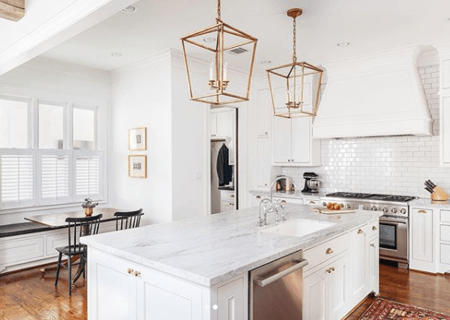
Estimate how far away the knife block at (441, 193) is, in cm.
463.7
